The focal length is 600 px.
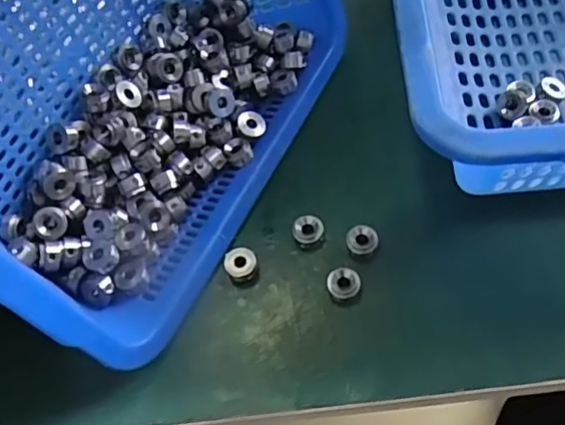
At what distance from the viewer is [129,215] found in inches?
15.21

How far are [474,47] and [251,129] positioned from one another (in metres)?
0.184

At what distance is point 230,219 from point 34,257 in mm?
119

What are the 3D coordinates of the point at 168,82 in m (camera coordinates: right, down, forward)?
(-0.078, -0.089, 0.415)

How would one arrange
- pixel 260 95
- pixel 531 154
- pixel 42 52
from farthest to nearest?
pixel 260 95, pixel 42 52, pixel 531 154

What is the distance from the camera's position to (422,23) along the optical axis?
0.321 meters

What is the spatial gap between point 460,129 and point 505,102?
6.05 inches

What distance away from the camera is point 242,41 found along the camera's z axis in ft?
1.499

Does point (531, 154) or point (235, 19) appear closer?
point (531, 154)

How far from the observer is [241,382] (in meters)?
0.389

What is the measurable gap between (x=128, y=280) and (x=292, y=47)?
205 mm

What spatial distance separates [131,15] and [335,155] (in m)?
0.174

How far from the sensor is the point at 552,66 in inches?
17.38

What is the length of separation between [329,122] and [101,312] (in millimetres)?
202

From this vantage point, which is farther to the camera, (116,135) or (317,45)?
(317,45)

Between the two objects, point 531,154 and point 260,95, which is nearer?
point 531,154

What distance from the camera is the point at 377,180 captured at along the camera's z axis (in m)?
0.395

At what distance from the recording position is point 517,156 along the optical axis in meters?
0.276

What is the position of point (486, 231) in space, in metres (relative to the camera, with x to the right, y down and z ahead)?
(0.129, 0.012, 0.381)

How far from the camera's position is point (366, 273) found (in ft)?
1.229

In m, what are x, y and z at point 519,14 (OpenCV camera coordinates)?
(0.186, -0.155, 0.473)

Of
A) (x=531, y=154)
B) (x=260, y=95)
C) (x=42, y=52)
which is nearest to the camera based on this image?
(x=531, y=154)

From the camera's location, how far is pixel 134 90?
1.347 feet
